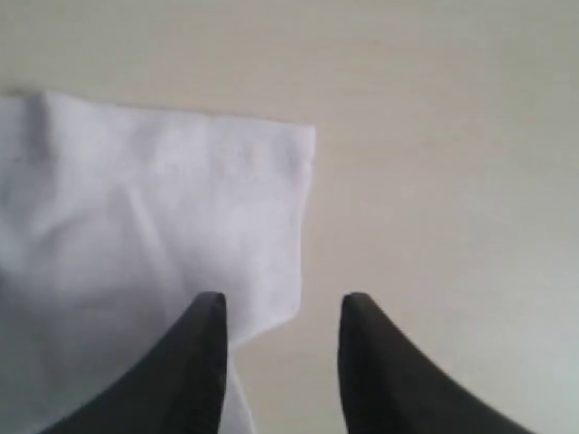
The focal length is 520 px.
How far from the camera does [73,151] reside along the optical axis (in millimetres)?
146

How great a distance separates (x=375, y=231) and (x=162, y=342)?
3.47 inches

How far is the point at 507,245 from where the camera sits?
6.80 inches

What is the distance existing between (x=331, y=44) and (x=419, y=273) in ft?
0.258

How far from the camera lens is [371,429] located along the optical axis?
0.092m

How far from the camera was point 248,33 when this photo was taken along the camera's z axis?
0.160m

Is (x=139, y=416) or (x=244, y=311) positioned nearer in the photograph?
(x=139, y=416)

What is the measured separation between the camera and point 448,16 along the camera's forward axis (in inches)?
6.96

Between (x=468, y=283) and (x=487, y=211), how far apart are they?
0.025 m

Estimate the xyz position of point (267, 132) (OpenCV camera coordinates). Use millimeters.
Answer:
(-7, -26, 159)

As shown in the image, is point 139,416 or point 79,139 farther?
point 79,139

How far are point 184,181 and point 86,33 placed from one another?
0.170 feet

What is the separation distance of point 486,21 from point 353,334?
132 mm

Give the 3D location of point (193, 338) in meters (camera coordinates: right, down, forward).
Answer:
(-0.017, 0.022, 0.094)

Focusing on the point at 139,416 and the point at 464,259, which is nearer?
the point at 139,416

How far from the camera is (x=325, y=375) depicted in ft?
0.513

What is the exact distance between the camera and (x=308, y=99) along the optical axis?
0.535ft

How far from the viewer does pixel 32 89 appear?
14.5 centimetres

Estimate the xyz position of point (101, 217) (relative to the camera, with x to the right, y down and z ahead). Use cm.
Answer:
(-5.3, 0.0, 14.7)

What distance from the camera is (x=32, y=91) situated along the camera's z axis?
0.145 m
